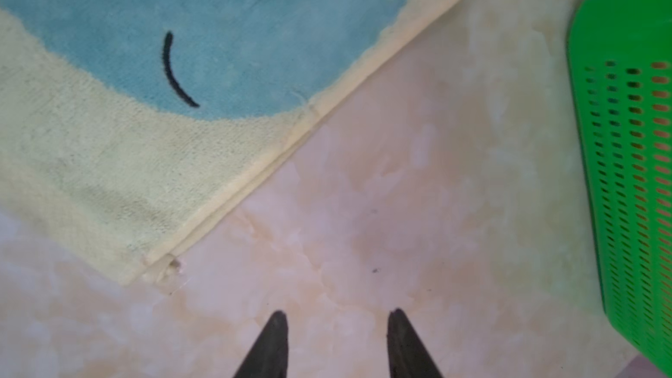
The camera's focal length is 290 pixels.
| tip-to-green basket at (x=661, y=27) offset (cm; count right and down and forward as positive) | (+15.6, -7.9, +8.6) |
